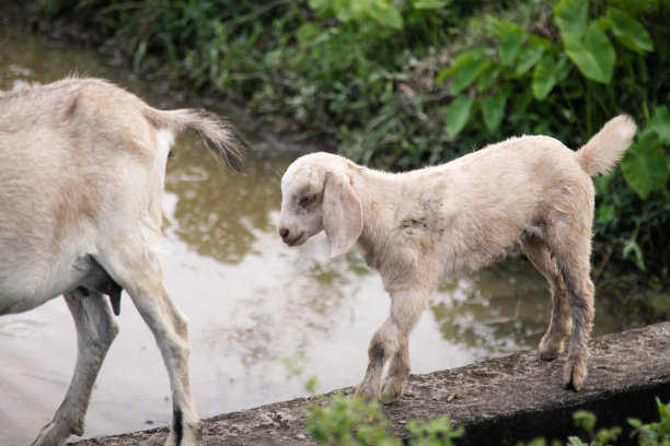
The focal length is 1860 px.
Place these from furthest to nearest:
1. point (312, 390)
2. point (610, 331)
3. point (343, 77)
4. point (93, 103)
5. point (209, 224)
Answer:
1. point (343, 77)
2. point (209, 224)
3. point (610, 331)
4. point (93, 103)
5. point (312, 390)

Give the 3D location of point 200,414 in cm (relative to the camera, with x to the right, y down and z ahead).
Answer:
(-64, 91, 882)

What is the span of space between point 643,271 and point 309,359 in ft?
10.1

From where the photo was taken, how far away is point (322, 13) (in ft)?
53.3

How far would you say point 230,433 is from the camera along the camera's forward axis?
23.6 ft

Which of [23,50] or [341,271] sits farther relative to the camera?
[23,50]

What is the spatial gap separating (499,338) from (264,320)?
1.34m

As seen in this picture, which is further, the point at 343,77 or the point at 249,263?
the point at 343,77

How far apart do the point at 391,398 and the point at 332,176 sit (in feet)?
3.59

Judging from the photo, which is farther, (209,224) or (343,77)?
(343,77)

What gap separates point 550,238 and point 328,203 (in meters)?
1.34

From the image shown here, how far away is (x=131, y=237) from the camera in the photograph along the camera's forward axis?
6836mm

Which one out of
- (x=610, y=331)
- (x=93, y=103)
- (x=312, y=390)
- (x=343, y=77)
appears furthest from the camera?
(x=343, y=77)

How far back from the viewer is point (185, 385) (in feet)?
23.1

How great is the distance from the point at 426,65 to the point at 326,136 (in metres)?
1.34

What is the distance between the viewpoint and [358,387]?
23.6 ft

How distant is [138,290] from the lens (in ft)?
22.5

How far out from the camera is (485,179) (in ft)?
25.0

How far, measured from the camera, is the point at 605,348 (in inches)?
341

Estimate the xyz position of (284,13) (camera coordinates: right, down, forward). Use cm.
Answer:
(-52, -213, 1887)

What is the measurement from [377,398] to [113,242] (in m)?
1.19

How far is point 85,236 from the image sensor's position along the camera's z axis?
21.9ft

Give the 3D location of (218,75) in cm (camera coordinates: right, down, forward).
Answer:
(-109, -137, 1734)
